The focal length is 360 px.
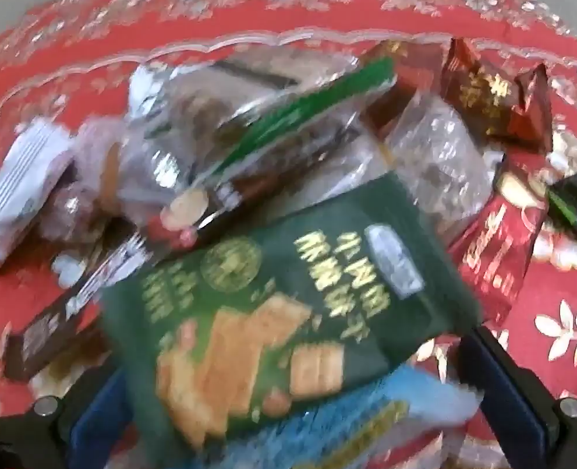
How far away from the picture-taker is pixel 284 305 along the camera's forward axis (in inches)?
3.27

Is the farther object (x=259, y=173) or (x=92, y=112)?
(x=92, y=112)

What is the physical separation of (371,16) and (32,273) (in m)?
0.302

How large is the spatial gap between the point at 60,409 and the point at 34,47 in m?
0.416

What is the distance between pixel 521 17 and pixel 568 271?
33.0cm

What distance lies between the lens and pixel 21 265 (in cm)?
13.6

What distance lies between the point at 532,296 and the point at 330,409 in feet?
0.318

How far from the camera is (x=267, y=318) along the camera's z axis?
8.2cm

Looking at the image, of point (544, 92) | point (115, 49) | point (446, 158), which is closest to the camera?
point (446, 158)

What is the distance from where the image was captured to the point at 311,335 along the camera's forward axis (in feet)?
0.266

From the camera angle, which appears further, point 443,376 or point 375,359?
point 443,376

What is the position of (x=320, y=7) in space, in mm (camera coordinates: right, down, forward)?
(26, -198, 266)

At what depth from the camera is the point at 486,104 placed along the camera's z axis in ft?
0.491

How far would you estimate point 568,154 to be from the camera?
0.160 m

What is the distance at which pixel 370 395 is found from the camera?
0.081 m

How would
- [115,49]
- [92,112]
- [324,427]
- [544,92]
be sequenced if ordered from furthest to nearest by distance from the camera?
[115,49] > [92,112] > [544,92] > [324,427]

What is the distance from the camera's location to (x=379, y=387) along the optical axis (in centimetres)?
8.2

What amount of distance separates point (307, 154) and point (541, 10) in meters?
0.459

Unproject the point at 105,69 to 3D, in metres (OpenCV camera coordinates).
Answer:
(-0.142, -0.125, 0.227)

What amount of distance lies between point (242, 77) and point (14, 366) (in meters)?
0.127

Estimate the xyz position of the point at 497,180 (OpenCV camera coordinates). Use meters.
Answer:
(0.093, -0.024, 0.139)

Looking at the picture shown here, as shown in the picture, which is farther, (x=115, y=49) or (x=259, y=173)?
(x=115, y=49)

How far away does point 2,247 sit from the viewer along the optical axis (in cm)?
11.2
